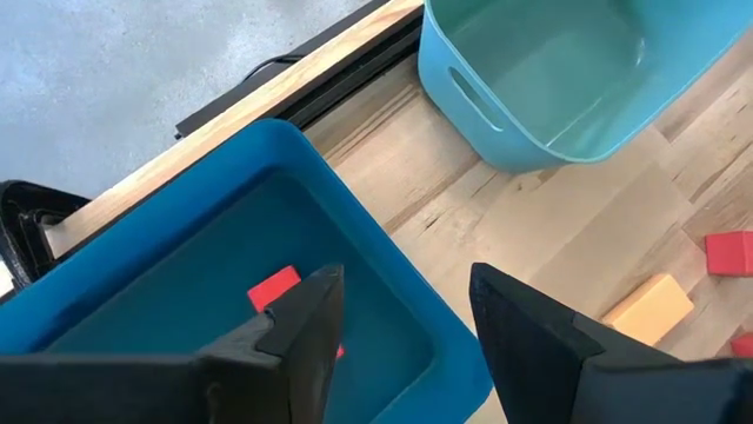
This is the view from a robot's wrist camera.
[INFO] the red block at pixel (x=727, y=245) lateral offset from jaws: Right by 25 cm
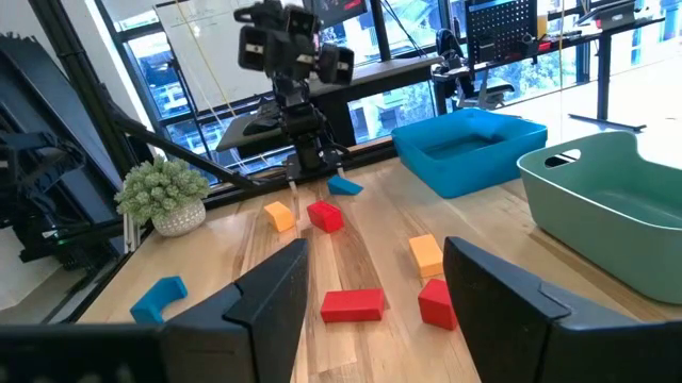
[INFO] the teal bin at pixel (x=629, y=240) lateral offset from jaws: Right by 21 cm
